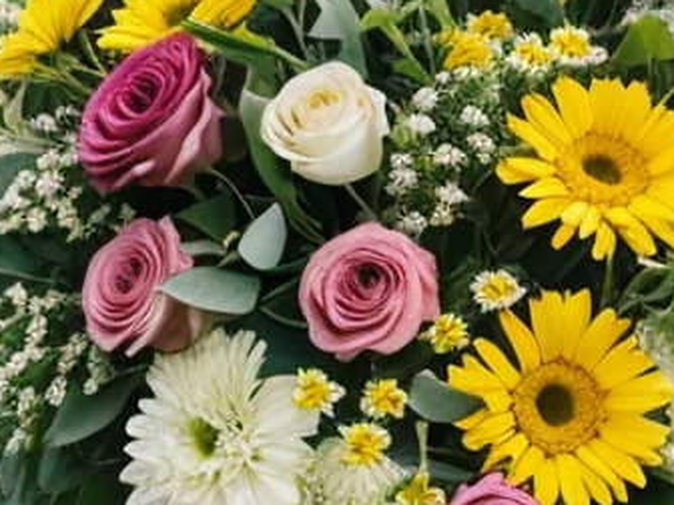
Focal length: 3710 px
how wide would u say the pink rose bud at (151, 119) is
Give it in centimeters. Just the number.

5.2

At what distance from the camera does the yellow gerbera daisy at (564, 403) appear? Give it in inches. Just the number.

54.9

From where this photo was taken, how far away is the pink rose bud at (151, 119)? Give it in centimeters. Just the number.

138.5

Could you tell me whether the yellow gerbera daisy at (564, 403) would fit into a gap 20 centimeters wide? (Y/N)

Y

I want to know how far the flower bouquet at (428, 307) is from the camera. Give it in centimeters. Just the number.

137.9

